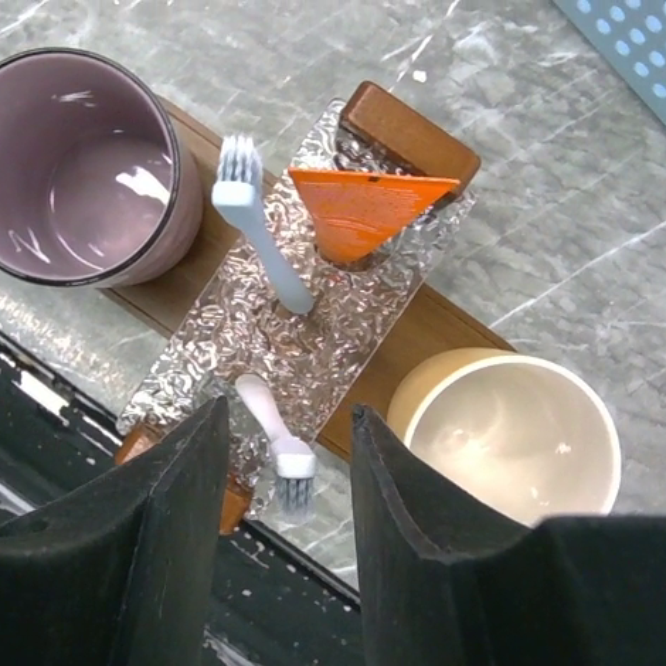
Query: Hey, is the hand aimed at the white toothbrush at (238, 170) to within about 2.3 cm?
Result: No.
